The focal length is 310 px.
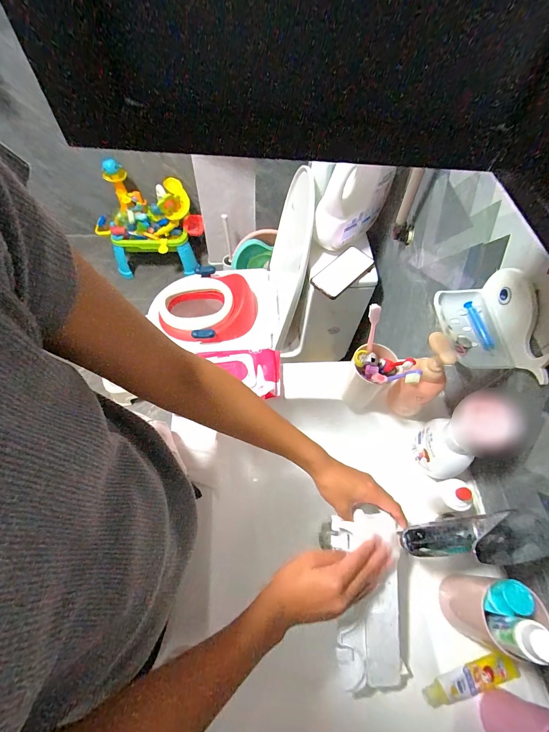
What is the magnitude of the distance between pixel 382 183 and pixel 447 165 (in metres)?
0.490

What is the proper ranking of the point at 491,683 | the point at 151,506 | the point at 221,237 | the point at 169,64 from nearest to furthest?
the point at 169,64 < the point at 151,506 < the point at 491,683 < the point at 221,237

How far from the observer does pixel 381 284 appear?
75.6 cm

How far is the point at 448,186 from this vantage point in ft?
1.746

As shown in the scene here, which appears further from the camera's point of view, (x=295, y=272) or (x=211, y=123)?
(x=295, y=272)

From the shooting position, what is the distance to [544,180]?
0.266 m

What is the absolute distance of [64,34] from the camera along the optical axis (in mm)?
177

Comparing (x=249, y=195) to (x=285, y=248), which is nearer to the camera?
(x=285, y=248)

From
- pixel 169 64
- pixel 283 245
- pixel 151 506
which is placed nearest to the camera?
pixel 169 64

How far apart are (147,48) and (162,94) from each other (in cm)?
3.1

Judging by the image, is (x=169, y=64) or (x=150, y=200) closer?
(x=169, y=64)

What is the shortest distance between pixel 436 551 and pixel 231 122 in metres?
0.453

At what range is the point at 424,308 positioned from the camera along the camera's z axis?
24.41 inches

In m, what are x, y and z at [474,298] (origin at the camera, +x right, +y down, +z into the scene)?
(0.285, -0.096, 0.448)

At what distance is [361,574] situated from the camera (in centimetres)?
35.3

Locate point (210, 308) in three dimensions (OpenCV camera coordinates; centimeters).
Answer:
(-22.9, -20.5, 111.3)

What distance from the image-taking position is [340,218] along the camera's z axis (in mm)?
670

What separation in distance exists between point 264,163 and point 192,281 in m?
0.514

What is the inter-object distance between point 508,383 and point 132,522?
1.580 feet

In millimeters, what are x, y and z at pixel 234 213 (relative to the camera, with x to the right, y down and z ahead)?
(-181, -684, 1413)

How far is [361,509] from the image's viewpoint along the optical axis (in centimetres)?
42.9

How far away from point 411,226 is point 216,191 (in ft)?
3.298

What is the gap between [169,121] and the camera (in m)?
0.214
